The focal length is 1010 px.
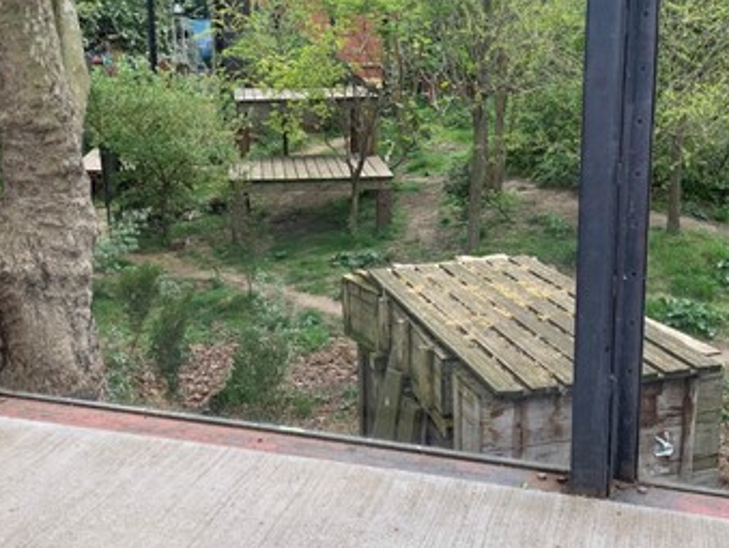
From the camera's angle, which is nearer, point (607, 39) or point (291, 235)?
point (607, 39)

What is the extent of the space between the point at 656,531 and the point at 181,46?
9767mm

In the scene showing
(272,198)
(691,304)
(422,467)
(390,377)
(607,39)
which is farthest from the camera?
(272,198)

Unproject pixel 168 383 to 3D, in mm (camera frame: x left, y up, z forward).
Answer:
(1129, -630, 5857)

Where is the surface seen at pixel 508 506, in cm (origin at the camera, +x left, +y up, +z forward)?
(-30, -49, 217)

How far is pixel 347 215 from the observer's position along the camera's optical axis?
8282mm

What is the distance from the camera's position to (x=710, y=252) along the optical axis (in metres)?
5.81

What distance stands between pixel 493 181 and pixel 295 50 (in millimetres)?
3088

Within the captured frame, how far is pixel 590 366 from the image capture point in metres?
2.12

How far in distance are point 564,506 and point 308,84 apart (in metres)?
7.99

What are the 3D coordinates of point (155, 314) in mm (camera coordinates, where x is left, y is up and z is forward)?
(1413, -274, 6852)

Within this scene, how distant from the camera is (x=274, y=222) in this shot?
875cm

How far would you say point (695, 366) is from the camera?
151 inches

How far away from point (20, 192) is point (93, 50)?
6.51m

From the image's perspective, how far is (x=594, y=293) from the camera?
2.07 m

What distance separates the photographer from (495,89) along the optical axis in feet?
26.1

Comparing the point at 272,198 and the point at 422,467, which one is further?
the point at 272,198

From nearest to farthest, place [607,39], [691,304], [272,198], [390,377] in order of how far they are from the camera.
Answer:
[607,39] → [390,377] → [691,304] → [272,198]

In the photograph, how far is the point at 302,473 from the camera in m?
2.33

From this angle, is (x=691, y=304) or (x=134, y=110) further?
(x=134, y=110)

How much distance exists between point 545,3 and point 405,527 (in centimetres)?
521

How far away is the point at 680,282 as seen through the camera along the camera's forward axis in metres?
5.80

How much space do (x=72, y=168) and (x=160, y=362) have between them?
4.12ft
